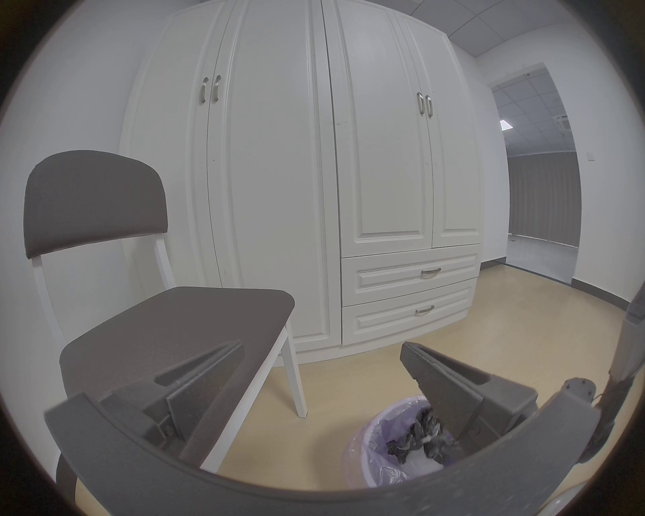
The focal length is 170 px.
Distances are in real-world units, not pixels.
Any idea how far the spot at pixel [225, 151] is from the spot at pixel [393, 190]? It comes to 56 cm.
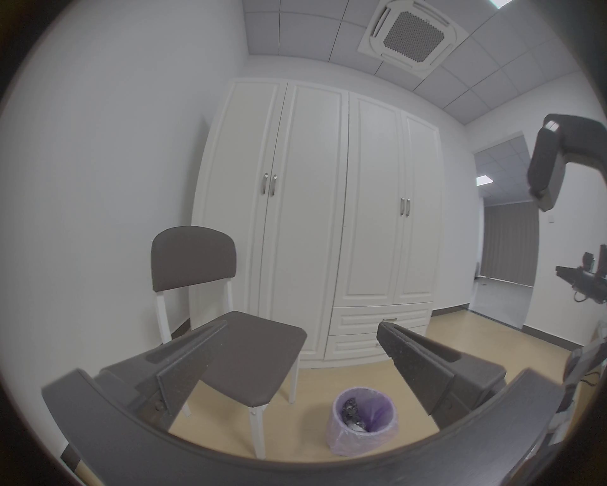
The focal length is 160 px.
Any idea how far the spot at pixel [259, 315] is from the spot at pixel [307, 291]? It comes to 29 cm.
